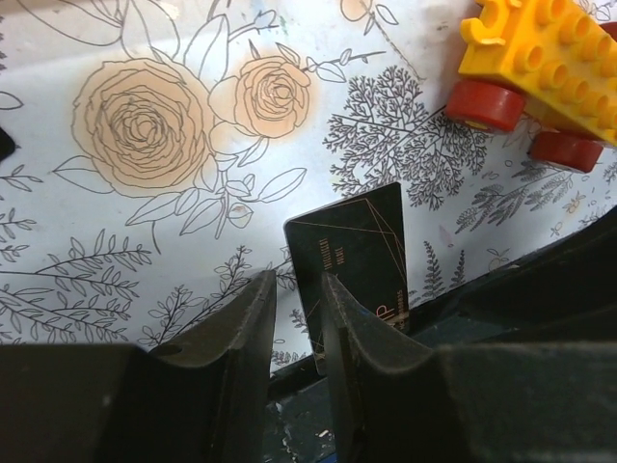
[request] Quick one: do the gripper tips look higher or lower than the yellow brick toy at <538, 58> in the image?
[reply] Lower
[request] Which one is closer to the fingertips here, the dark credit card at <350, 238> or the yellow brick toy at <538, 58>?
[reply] The dark credit card
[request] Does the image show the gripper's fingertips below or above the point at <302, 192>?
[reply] Below
